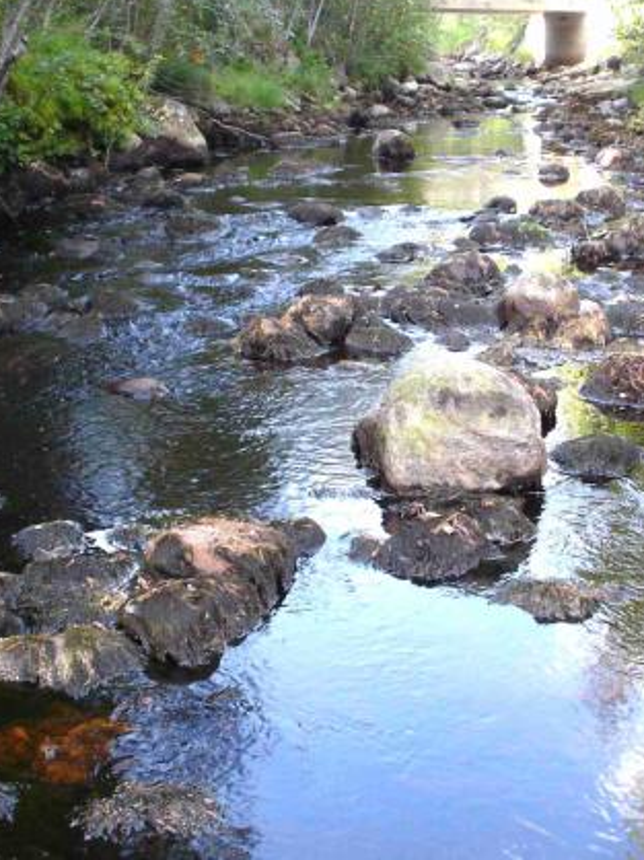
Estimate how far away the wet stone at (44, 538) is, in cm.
626.2
